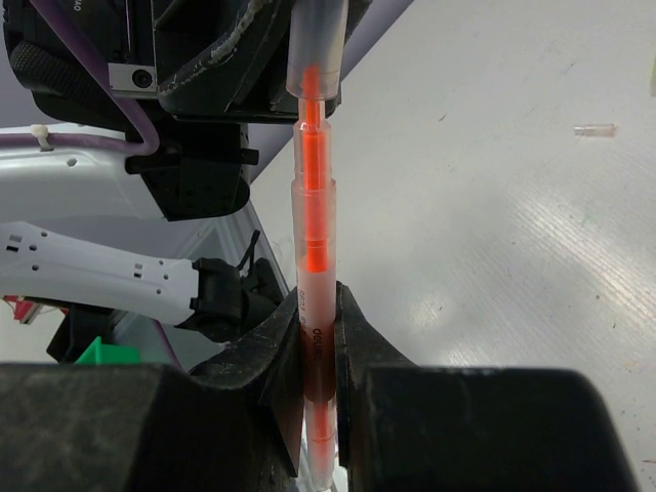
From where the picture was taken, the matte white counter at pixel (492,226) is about 42 cm away.
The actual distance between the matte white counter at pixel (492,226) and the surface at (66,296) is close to 43 cm.
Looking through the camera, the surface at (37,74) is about 18 cm away.
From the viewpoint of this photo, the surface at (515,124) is 44 cm away.
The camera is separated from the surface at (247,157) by 26 cm.
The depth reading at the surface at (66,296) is 38 cm.
